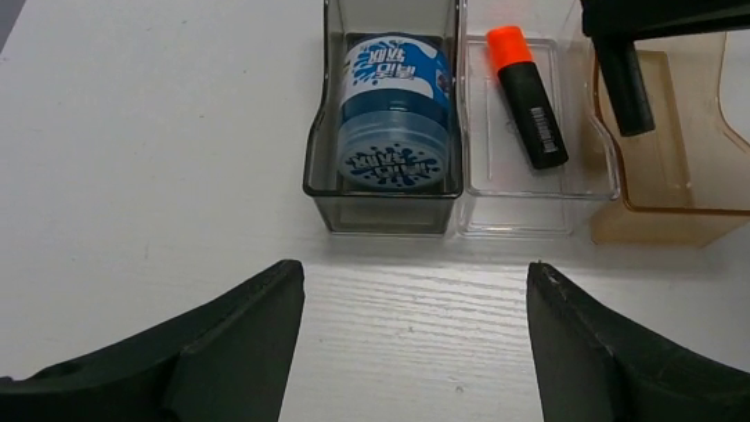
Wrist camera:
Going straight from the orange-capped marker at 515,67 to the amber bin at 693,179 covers 13.8 cm.
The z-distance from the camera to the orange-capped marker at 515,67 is 35.9 cm.
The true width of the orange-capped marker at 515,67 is 2.4 cm.
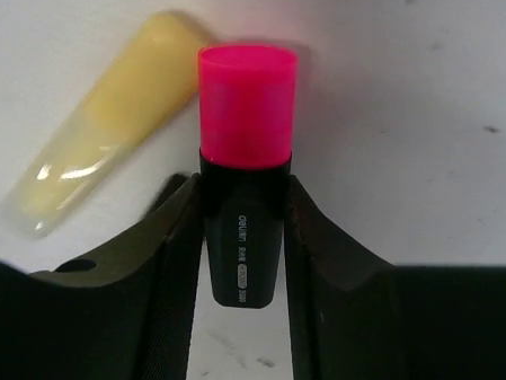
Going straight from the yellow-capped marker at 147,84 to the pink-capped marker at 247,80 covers 3.4 cm.
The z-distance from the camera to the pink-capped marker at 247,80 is 11.1 cm.
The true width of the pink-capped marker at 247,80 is 2.6 cm.
